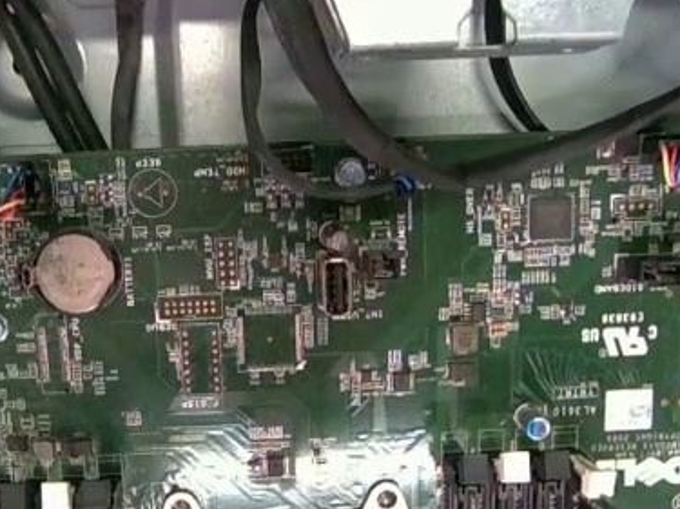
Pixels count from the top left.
What's the z-distance of the surface at (546, 29) from the camera?
0.106 m
What's the z-distance of the surface at (508, 383) from the camera?
0.198 m
What's the z-distance of the surface at (564, 42) from the camera?
0.108 m
What's the z-distance of the surface at (316, 73) from the camera?
0.116 m
What's the z-distance of the surface at (15, 153) from the camera?
0.191 m
